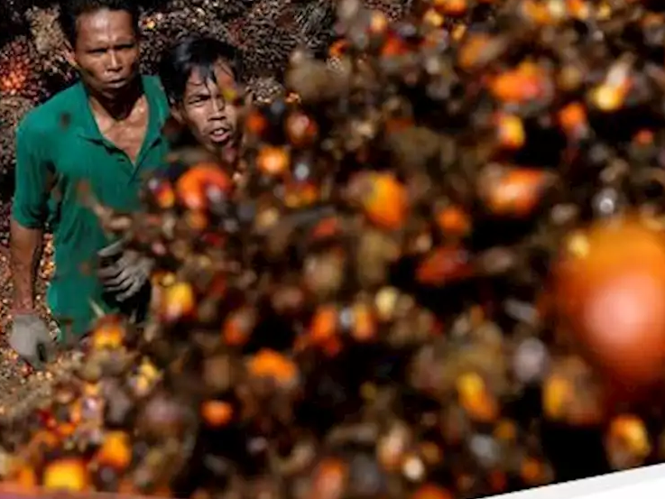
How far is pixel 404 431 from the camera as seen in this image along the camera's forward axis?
3.41 ft

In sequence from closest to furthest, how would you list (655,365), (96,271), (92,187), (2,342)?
(655,365) → (96,271) → (92,187) → (2,342)

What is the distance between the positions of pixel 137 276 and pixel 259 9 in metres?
2.77

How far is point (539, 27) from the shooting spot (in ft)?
3.66

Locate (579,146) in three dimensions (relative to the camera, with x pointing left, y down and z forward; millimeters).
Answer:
(-202, -84, 1058)

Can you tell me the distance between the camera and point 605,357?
1.03 m

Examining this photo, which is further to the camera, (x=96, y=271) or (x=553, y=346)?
(x=96, y=271)

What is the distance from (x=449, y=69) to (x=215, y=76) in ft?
4.62

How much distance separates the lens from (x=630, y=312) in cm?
102

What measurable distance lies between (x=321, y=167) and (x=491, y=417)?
281 millimetres

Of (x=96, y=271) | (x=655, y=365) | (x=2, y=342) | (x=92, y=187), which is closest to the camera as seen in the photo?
(x=655, y=365)

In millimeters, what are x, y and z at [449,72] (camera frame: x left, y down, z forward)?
(-101, -153, 1122)

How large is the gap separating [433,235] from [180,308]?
0.25 meters

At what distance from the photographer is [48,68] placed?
4.55m

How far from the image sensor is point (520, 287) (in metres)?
1.05

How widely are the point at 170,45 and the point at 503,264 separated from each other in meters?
3.41

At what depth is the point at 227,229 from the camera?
1158 mm

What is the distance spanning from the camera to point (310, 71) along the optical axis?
1185 millimetres

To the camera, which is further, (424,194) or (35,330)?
(35,330)

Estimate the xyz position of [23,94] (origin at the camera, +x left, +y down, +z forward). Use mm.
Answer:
(1095, -549, 4629)

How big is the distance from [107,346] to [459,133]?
1.35 feet

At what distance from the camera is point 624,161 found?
3.47 ft

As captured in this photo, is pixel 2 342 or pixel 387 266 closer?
pixel 387 266
